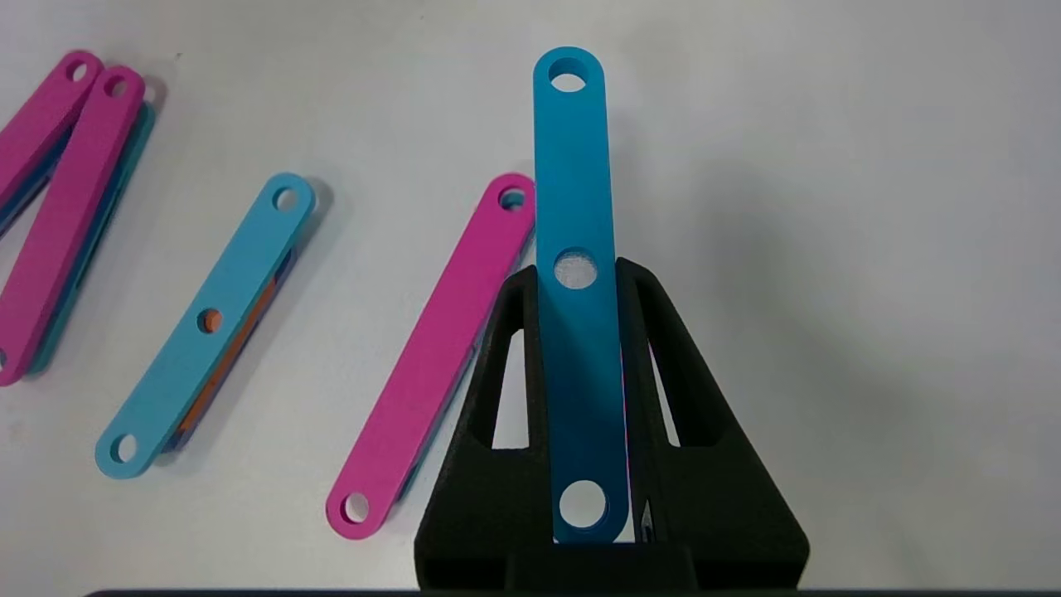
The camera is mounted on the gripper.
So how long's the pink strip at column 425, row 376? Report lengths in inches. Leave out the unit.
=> 5.2
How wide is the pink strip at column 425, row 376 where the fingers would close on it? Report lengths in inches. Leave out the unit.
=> 0.8
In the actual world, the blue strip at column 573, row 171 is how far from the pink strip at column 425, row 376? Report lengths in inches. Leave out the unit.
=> 3.4
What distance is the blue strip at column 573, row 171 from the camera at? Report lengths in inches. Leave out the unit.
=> 5.1
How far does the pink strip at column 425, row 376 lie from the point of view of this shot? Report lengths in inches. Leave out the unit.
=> 7.0
